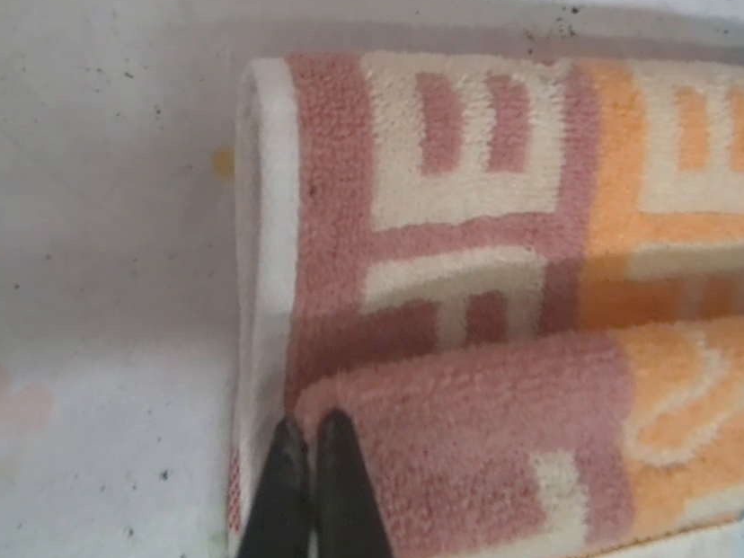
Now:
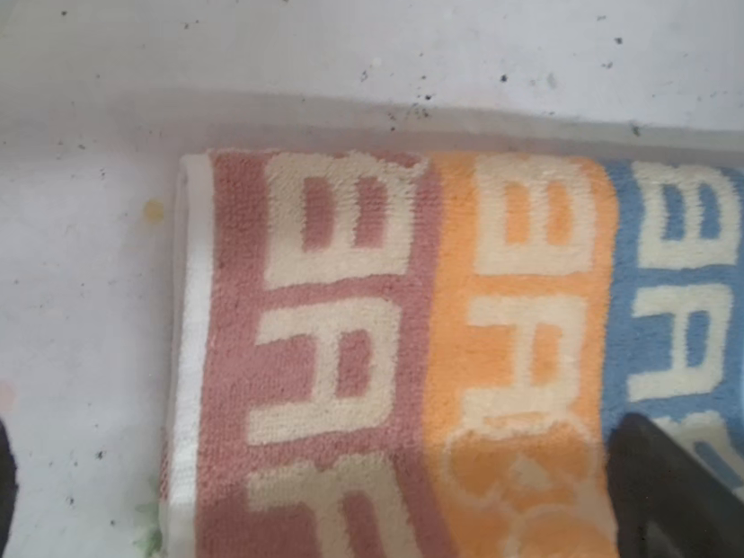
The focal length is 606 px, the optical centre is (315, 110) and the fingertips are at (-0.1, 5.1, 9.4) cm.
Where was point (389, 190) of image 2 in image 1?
[530, 92]
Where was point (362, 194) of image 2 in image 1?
[496, 94]
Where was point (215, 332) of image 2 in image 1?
[304, 294]
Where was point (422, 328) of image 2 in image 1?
[571, 287]
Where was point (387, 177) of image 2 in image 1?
[525, 75]
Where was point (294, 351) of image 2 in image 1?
[409, 324]
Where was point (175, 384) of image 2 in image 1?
[250, 371]
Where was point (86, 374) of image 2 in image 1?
[144, 374]
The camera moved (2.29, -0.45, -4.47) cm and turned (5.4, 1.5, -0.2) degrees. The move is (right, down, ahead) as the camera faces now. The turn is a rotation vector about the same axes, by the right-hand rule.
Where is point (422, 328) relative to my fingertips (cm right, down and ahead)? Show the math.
In image 1: (571, 287)
Lens distortion: small
With the camera's turn undone = (571, 287) rotated by (-5.4, -1.5, 0.2) degrees = (560, 350)
Shift in x = 560 - 422 = 138 px
Pixels from centre = 560 - 315 = 245 px
Depth = (focal length * move right - pixels from centre * move ahead) / shift = (606 * 2.29 - 245 * (-4.47)) / 138 = (1387.74 - (-1095.15)) / 138 = 2482.89 / 138 = 18.0 cm
Right of the camera: about 3.2 cm
Down from the camera: about 6.1 cm
From the fingertips = (right, down, depth) - fingertips = (3.2, 6.1, 18.0) - (-0.1, 5.1, 9.4) = (3.3, 1.0, 8.6) cm
Between the fingers? no
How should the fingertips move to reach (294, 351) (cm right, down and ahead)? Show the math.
In image 1: (409, 324)
Lens distortion: small
With the camera's turn undone = (409, 324) rotated by (-5.4, -1.5, 0.2) degrees = (395, 390)
Shift in x = 395 - 294 = 101 px
Pixels from centre = 395 - 315 = 80 px
Depth = (focal length * move right - pixels from centre * move ahead) / shift = (606 * 2.29 - 80 * (-4.47)) / 101 = (1387.74 - (-357.6)) / 101 = 1745.34 / 101 = 17.3 cm
Right of the camera: about -0.6 cm
Down from the camera: about 6.4 cm
From the fingertips = (right, down, depth) - fingertips = (-0.6, 6.4, 17.3) - (-0.1, 5.1, 9.4) = (-0.5, 1.3, 7.9) cm
Between the fingers? no
